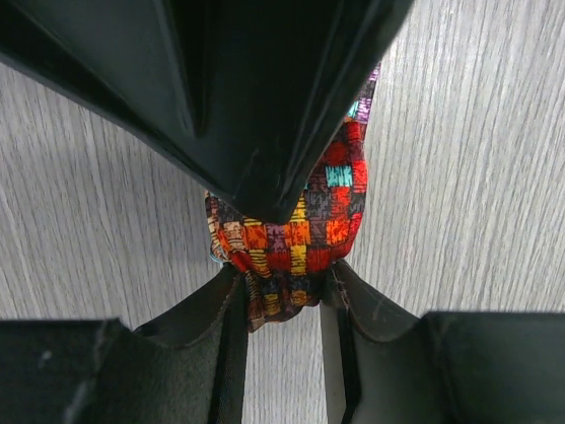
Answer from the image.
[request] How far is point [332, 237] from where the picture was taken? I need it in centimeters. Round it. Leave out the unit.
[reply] 11
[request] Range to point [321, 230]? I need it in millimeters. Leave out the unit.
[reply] 108
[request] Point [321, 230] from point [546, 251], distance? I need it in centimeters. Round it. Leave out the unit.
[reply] 11
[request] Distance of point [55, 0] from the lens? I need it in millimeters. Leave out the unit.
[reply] 56
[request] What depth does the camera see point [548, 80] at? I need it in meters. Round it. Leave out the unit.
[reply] 0.13
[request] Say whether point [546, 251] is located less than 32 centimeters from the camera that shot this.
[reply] yes
